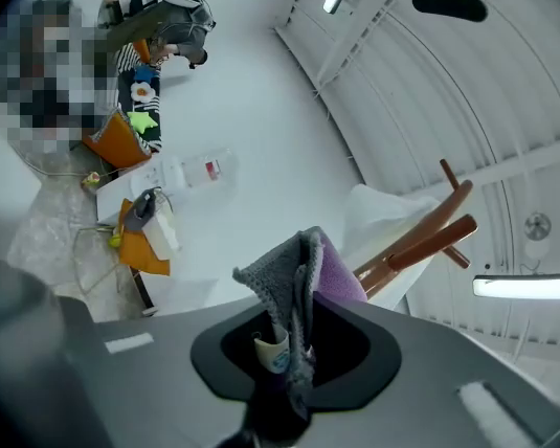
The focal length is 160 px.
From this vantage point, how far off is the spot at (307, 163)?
Roughly 5.5 ft
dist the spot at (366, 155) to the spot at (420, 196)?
Roughly 2.8 ft
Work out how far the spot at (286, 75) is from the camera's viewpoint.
Roughly 5.8 ft
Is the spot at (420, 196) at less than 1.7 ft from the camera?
No
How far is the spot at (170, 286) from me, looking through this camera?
Roughly 4.1 ft
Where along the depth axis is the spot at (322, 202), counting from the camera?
Roughly 5.4 ft
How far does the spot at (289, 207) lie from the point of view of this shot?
Roughly 5.1 ft
